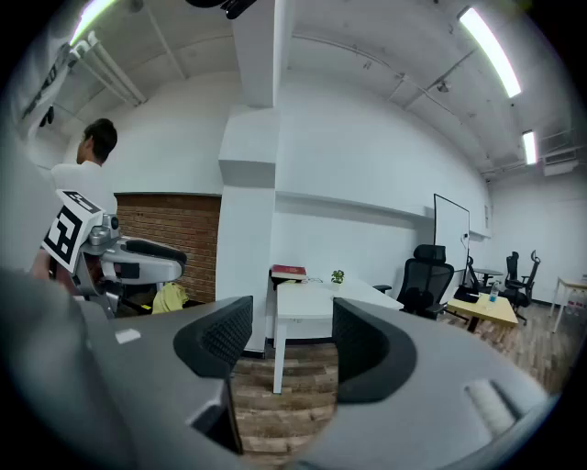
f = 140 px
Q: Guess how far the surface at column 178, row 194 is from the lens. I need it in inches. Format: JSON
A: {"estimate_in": 41.6}
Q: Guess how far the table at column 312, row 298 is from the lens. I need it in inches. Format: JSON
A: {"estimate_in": 31.2}
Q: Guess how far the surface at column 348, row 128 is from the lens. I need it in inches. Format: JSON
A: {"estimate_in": 43.1}
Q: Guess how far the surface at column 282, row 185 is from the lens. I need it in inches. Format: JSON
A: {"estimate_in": 40.6}
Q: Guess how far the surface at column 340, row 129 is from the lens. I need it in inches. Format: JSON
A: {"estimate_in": 42.7}
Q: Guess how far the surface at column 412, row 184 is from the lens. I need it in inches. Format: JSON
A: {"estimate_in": 45.3}
